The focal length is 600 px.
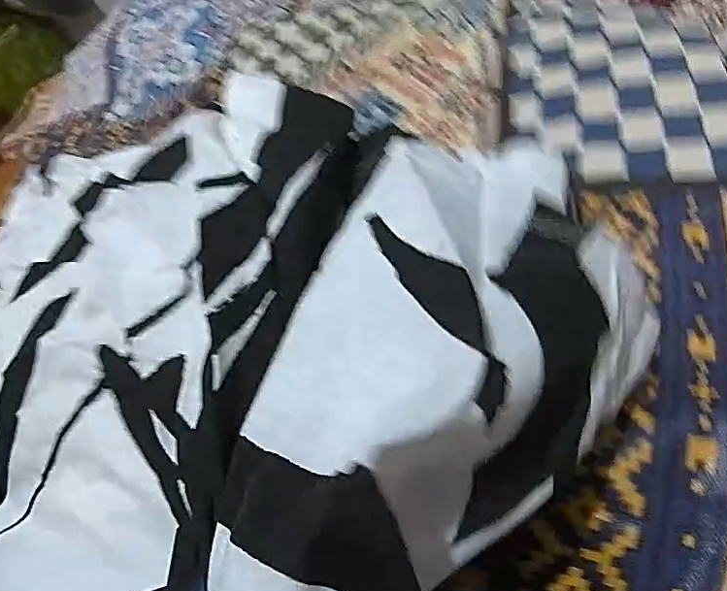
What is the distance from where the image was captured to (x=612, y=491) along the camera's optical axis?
11.6 cm

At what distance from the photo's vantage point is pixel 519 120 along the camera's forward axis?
0.21m

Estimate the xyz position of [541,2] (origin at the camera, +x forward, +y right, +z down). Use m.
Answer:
(0.245, 0.087, -0.136)

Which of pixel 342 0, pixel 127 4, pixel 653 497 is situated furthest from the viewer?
pixel 127 4

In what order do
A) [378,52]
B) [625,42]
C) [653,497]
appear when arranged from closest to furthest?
[653,497] → [625,42] → [378,52]

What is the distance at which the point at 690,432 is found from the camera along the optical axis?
4.53 inches

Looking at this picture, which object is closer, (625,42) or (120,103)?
(625,42)

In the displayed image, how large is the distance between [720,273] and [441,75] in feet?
0.49

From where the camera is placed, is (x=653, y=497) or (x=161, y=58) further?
(x=161, y=58)

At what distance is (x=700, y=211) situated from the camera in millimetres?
155

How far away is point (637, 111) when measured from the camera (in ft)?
0.60

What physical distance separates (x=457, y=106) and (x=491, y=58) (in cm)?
2.9

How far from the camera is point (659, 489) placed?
0.11 m

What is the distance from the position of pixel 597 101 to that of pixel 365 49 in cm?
18.5

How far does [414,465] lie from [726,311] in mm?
103

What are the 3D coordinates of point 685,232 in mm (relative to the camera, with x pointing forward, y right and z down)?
(154, 93, -22)

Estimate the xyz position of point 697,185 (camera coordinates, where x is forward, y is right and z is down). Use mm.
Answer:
(159, 102, -37)

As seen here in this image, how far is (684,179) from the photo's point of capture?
0.16 m

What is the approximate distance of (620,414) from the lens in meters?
0.12

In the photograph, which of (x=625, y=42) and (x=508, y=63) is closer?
(x=625, y=42)

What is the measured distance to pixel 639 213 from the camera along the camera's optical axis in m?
0.16

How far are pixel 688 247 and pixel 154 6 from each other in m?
0.57

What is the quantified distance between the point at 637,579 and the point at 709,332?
64 mm
